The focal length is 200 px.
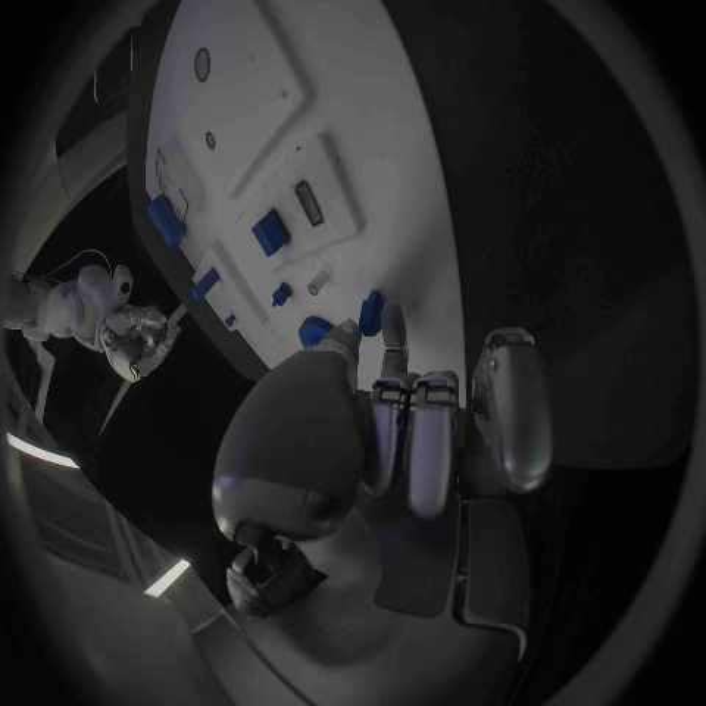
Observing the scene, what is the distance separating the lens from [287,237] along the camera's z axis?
13.2cm

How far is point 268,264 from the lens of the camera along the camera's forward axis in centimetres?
16.5

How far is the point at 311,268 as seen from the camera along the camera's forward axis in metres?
0.157

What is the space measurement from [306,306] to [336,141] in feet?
0.423

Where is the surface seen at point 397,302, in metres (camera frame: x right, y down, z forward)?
(0.031, -0.031, 0.140)

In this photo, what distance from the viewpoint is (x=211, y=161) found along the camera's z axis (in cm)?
10.8

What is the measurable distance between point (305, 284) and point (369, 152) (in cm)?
11.0

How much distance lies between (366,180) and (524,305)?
0.112m

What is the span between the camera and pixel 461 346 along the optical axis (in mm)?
136

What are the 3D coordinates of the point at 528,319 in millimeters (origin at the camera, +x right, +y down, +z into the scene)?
(113, -18, 99)

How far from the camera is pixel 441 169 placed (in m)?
0.075

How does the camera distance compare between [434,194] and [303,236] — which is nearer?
[434,194]

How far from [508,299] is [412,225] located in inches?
2.75

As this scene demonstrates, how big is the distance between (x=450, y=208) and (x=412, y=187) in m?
0.022

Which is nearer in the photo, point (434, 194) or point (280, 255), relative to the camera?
point (434, 194)

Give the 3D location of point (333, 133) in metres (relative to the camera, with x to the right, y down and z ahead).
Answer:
(-0.012, -0.096, 0.082)

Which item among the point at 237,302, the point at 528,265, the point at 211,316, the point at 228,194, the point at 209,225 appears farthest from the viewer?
the point at 211,316

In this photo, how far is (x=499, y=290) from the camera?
100 mm

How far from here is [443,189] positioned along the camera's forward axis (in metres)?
0.079

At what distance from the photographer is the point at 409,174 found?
82 millimetres

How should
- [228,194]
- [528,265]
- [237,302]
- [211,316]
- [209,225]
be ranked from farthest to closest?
[211,316] > [237,302] > [209,225] > [228,194] > [528,265]

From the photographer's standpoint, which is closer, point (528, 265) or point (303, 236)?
point (528, 265)

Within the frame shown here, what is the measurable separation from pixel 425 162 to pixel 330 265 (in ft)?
0.299
